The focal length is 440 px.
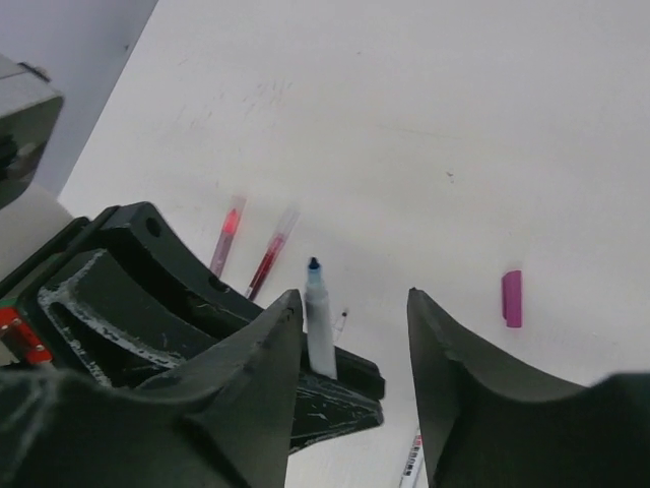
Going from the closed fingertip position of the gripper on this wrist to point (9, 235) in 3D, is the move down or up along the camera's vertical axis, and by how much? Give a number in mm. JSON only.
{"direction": "up", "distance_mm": 22}

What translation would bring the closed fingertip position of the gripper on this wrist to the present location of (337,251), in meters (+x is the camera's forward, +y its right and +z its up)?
(0.245, 0.001, 0.012)

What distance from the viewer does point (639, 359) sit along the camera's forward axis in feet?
0.897

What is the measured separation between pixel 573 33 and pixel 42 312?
0.423 m

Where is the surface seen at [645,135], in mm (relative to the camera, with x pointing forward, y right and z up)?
(311, 242, 82)

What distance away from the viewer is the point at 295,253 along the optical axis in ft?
1.354

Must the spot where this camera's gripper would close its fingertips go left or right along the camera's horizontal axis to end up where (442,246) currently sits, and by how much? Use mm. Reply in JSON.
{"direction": "right", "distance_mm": 86}

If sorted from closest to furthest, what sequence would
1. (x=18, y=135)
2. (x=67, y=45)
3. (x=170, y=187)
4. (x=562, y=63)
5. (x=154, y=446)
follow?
1. (x=154, y=446)
2. (x=18, y=135)
3. (x=562, y=63)
4. (x=170, y=187)
5. (x=67, y=45)

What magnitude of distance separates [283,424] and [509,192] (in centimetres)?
29.3

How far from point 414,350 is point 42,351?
10.8cm

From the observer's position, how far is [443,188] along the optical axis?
0.369 m

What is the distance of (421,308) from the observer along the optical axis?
121 millimetres

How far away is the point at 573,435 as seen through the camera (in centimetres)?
4.1

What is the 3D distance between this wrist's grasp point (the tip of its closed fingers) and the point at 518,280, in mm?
212

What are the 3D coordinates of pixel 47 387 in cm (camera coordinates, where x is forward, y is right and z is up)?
(3.6, -2.2, -1.1)

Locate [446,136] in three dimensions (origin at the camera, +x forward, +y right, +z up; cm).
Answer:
(38.2, 10.8, 9.5)

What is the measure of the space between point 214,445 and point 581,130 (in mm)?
368

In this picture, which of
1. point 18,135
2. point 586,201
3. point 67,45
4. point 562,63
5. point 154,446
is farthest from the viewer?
point 67,45

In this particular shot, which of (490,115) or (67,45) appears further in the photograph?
(67,45)

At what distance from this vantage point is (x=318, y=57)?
475 millimetres

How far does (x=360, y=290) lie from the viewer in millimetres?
374

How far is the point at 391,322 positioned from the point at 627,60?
0.285 metres

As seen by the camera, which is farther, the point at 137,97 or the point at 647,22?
the point at 137,97

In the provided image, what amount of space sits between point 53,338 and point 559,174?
0.339 metres

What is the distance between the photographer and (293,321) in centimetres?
12.6

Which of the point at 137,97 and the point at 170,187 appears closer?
the point at 170,187

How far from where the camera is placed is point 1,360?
0.127 m
